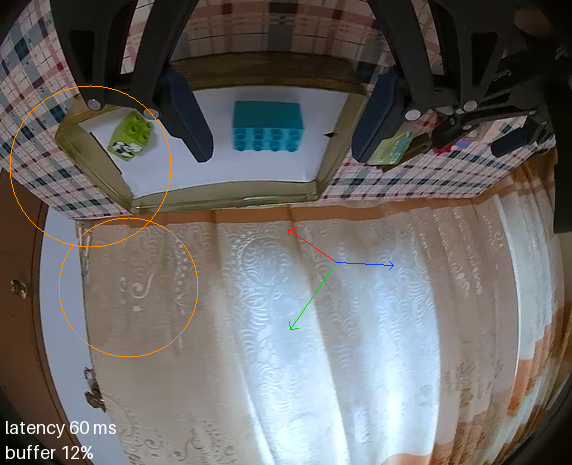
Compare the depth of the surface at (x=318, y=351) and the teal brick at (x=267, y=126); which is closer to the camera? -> The teal brick at (x=267, y=126)
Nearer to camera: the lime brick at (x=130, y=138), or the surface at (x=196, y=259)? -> The lime brick at (x=130, y=138)
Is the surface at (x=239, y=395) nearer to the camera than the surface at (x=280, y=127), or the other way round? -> The surface at (x=280, y=127)
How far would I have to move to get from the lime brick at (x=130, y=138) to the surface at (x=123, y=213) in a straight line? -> Approx. 0.280 m
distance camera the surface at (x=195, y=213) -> Approx. 0.409 m
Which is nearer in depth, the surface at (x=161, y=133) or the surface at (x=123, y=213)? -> The surface at (x=161, y=133)
